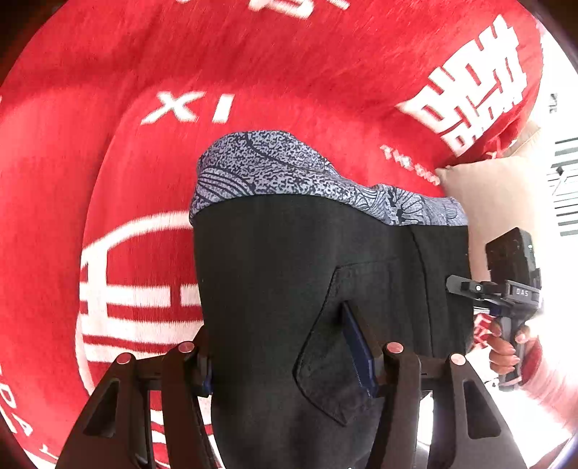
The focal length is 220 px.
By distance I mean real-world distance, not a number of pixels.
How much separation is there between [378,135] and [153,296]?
0.38m

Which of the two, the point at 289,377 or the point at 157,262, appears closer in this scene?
the point at 289,377

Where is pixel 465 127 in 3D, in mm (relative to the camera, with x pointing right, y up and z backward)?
(370, 248, -317)

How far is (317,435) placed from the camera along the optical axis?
79mm

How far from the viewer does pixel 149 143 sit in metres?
0.18

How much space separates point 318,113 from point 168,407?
33.8cm

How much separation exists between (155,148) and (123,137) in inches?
2.01

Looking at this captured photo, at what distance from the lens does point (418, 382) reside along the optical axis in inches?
2.07

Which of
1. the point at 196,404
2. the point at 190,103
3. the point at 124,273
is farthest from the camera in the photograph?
the point at 190,103

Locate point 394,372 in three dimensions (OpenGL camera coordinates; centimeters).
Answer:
(3.6, -4.4, -6.2)

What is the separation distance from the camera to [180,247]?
6.69 inches

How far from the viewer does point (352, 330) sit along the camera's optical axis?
90 millimetres

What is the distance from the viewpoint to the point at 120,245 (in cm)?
15.0

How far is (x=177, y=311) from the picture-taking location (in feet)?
0.52

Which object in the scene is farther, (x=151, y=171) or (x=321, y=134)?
(x=321, y=134)

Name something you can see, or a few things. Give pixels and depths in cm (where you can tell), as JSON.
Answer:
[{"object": "folded black pants", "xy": [282, 296]}, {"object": "back pocket", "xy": [336, 357], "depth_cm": 9.9}, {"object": "beige pillow", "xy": [495, 195]}, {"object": "red blanket", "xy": [108, 108]}, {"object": "blue-grey patterned waistband", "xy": [275, 173]}]

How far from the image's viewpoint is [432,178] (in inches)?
16.49

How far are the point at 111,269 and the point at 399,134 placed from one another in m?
0.46
